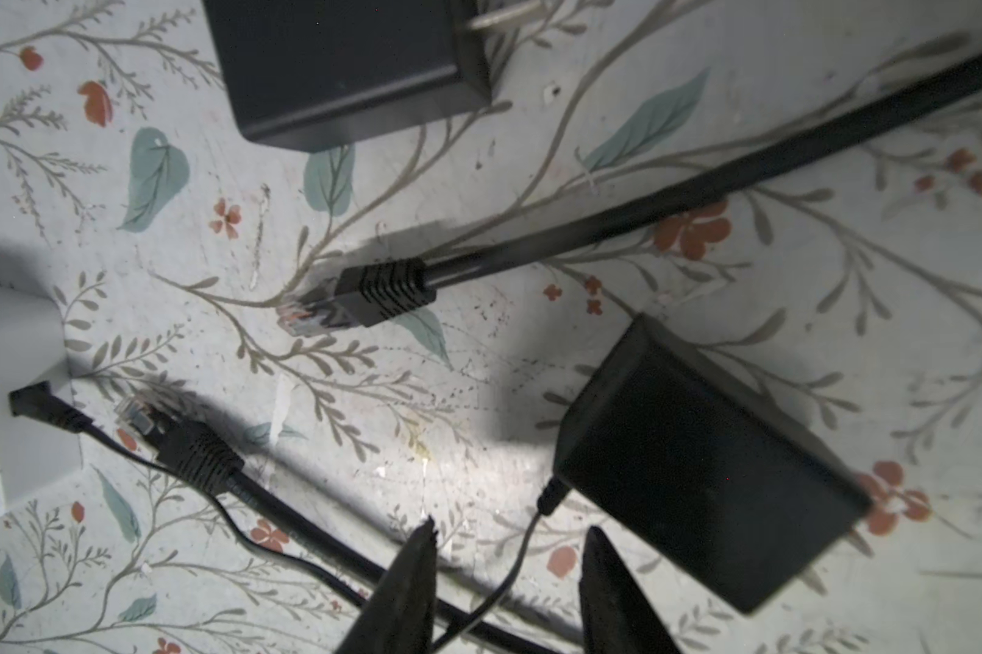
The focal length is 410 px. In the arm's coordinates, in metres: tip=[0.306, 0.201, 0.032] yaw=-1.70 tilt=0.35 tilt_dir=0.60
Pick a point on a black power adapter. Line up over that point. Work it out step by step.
Black power adapter: pixel (704, 465)
Going straight down, the gripper lands at: (523, 486)
Error right in the picture ≈ 0.040 m
Error up in the picture ≈ 0.025 m
Picture right, in the arm's axes = (cos(yaw), sin(yaw)) = (cos(-1.70), sin(-1.70)) = (-0.129, -0.992)
Picture up, in the arm's axes = (-sin(yaw), cos(yaw)) = (0.992, -0.129)
Move = error right * picture right + error up * picture up = 0.040 * (-0.129, -0.992) + 0.025 * (0.992, -0.129) = (0.020, -0.043) m
Target = tip + move = (0.306, 0.201) + (0.020, -0.043) = (0.326, 0.158) m
Length of the move = sqrt(0.020^2 + (-0.043)^2) = 0.047 m
Lined up before the move (within 0.02 m)? 0.047 >= 0.02, so no
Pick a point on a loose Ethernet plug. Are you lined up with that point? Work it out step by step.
Loose Ethernet plug: pixel (140, 417)
Going straight down, the gripper lands at: (523, 486)
Error right in the picture ≈ -0.120 m
Error up in the picture ≈ 0.014 m
Picture right, in the arm's axes = (cos(yaw), sin(yaw)) = (cos(-1.70), sin(-1.70)) = (-0.129, -0.992)
Picture up, in the arm's axes = (-sin(yaw), cos(yaw)) = (0.992, -0.129)
Move = error right * picture right + error up * picture up = -0.120 * (-0.129, -0.992) + 0.014 * (0.992, -0.129) = (0.029, 0.117) m
Target = tip + move = (0.306, 0.201) + (0.029, 0.117) = (0.335, 0.318) m
Length of the move = sqrt(0.029^2 + 0.117^2) = 0.121 m
Lined up (within 0.02 m)? 0.121 >= 0.02, so no
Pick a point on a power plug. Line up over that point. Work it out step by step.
Power plug: pixel (29, 402)
Going straight down, the gripper lands at: (523, 486)
Error right in the picture ≈ -0.159 m
Error up in the picture ≈ 0.016 m
Picture right, in the arm's axes = (cos(yaw), sin(yaw)) = (cos(-1.70), sin(-1.70)) = (-0.129, -0.992)
Picture up, in the arm's axes = (-sin(yaw), cos(yaw)) = (0.992, -0.129)
Move = error right * picture right + error up * picture up = -0.159 * (-0.129, -0.992) + 0.016 * (0.992, -0.129) = (0.036, 0.156) m
Target = tip + move = (0.306, 0.201) + (0.036, 0.156) = (0.342, 0.357) m
Length of the move = sqrt(0.036^2 + 0.156^2) = 0.160 m
Lined up before the move (within 0.02 m)? 0.160 >= 0.02, so no
